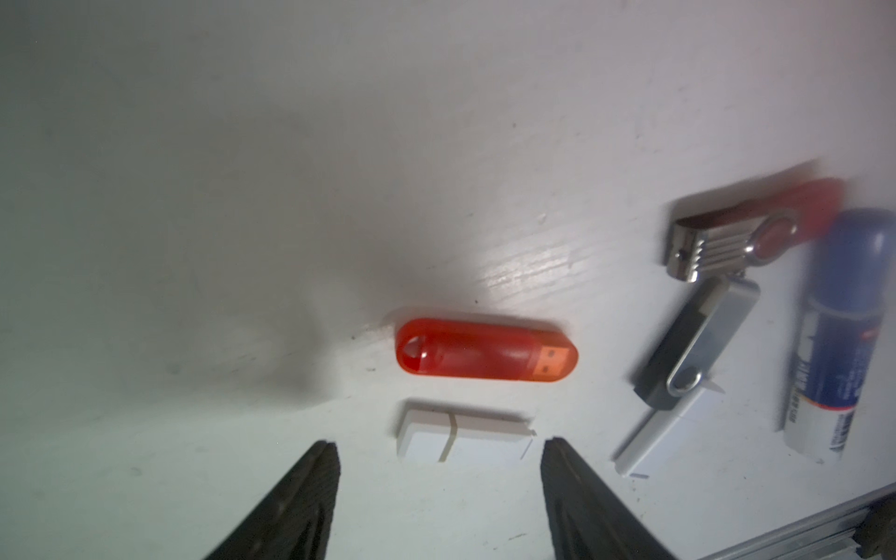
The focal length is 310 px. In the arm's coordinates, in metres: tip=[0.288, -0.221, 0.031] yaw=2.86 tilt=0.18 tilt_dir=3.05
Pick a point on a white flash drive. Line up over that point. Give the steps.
White flash drive: pixel (460, 438)
Spot straight below the gripper: (434, 392)
Error right in the image ~ 0.009 m
Error up in the image ~ -0.018 m
Image right, in the arm's axes = (cos(yaw), sin(yaw)) = (cos(2.86), sin(2.86)) = (-0.961, 0.278)
Image up, in the arm's axes = (-sin(yaw), cos(yaw)) = (-0.278, -0.961)
Move = error right * image right + error up * image up = 0.009 * (-0.961, 0.278) + (-0.018) * (-0.278, -0.961) = (-0.004, 0.020) m
Goal = tip + move = (0.288, -0.221) + (-0.004, 0.020) = (0.284, -0.201) m
Length of the move = sqrt((-0.004)**2 + 0.020**2) = 0.02040 m
Lined up already (within 0.02 m)? 0.02040 >= 0.02, so no
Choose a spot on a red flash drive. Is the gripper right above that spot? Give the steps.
Red flash drive: pixel (485, 350)
Spot straight below the gripper: (434, 392)
Error right in the image ~ 0.016 m
Error up in the image ~ 0.022 m
Image right, in the arm's axes = (cos(yaw), sin(yaw)) = (cos(2.86), sin(2.86)) = (-0.961, 0.278)
Image up, in the arm's axes = (-sin(yaw), cos(yaw)) = (-0.278, -0.961)
Move = error right * image right + error up * image up = 0.016 * (-0.961, 0.278) + 0.022 * (-0.278, -0.961) = (-0.021, -0.017) m
Goal = tip + move = (0.288, -0.221) + (-0.021, -0.017) = (0.267, -0.238) m
Length of the move = sqrt((-0.021)**2 + (-0.017)**2) = 0.027 m
Lined up (within 0.02 m)? 0.027 >= 0.02, so no
